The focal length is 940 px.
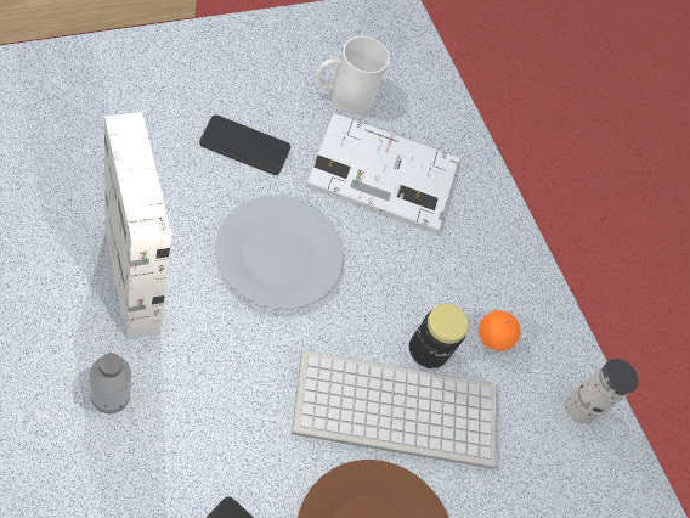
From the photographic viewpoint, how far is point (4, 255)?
1.382 m

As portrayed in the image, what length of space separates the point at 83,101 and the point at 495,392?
0.817 metres

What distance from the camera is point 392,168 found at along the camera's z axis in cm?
160.3

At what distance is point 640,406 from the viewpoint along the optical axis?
7.855 feet

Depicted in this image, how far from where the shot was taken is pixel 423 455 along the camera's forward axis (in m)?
1.367

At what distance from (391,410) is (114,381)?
1.344 feet

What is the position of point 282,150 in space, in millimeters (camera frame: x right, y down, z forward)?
(-105, -183, 1577)

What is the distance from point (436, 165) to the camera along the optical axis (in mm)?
1625

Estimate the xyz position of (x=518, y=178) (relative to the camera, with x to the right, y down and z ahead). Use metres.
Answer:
(0.482, -0.226, 2.668)

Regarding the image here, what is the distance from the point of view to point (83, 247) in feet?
4.650

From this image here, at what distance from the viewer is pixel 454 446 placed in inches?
54.16

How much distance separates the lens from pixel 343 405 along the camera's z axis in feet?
4.488

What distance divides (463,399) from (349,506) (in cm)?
24.2

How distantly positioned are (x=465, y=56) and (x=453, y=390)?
1657 mm

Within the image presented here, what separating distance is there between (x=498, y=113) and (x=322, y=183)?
52.71 inches

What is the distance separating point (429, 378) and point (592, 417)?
0.250 m

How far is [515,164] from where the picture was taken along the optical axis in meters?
2.690

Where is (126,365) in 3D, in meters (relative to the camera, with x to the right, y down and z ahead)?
(-0.294, 0.143, 1.249)
